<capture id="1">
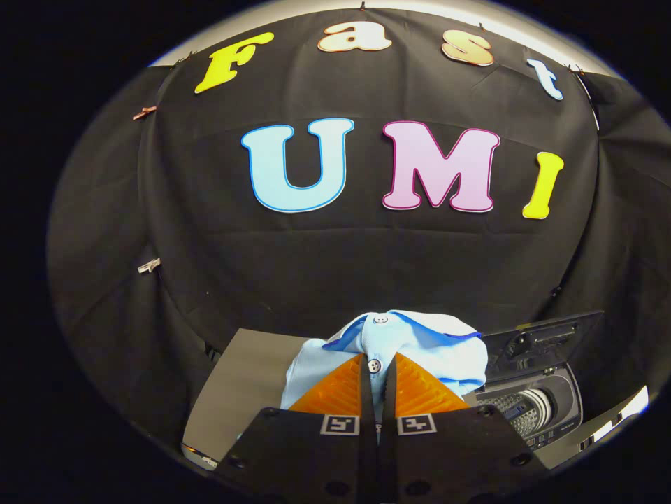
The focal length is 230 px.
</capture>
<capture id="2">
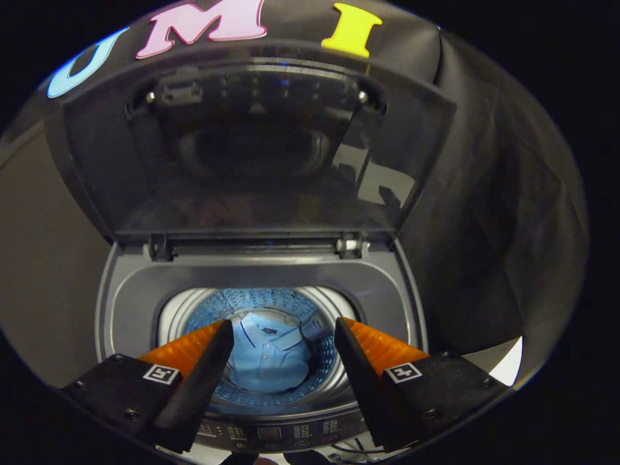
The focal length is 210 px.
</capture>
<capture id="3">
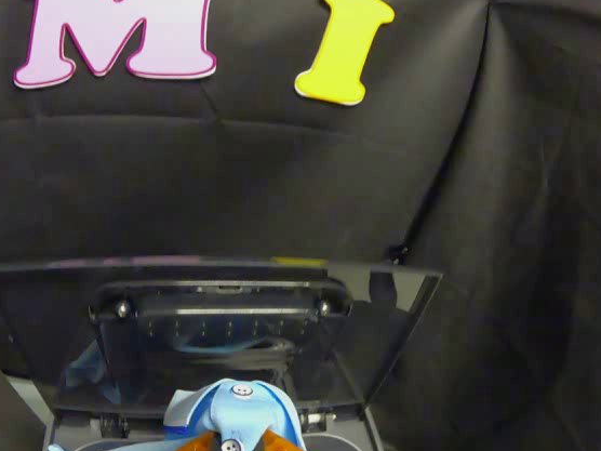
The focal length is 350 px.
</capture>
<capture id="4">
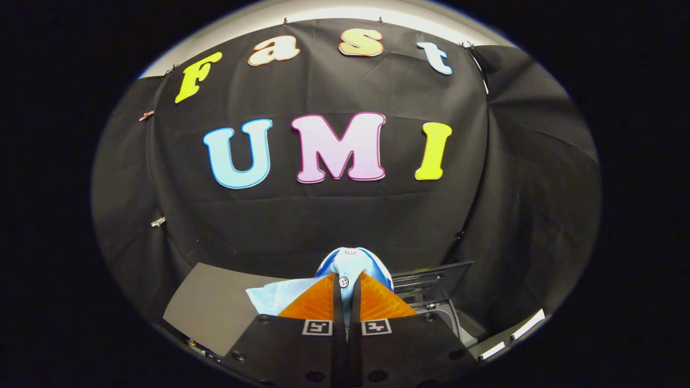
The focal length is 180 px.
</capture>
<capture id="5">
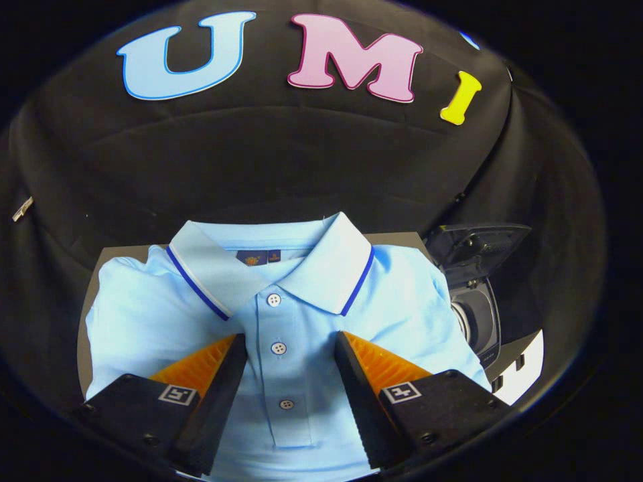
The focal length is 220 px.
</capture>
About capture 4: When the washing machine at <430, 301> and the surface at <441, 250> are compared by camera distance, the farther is the surface at <441, 250>.
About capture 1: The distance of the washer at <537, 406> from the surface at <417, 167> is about 0.88 metres.
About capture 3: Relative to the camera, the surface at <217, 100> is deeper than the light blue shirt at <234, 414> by 0.47 metres.
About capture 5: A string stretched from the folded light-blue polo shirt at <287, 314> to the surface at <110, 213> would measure 0.79 metres.
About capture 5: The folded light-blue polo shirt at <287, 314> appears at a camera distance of 0.14 metres.
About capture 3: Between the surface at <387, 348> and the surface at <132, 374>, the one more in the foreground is the surface at <132, 374>.
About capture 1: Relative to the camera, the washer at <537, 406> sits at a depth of 0.28 metres.
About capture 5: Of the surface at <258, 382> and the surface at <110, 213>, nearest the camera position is the surface at <258, 382>.
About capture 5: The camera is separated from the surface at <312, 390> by 0.11 metres.
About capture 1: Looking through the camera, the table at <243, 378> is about 0.27 metres away.
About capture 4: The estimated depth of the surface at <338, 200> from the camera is 0.76 metres.
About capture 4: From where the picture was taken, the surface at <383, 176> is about 0.73 metres away.
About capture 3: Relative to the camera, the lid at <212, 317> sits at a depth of 0.25 metres.
